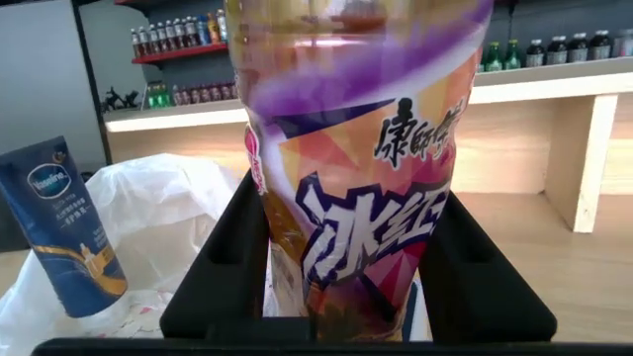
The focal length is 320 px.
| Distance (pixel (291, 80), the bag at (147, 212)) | 42.2 centimetres. |
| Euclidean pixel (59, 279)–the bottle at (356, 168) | 34.6 centimetres. |
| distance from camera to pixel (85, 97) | 55.7 centimetres. |
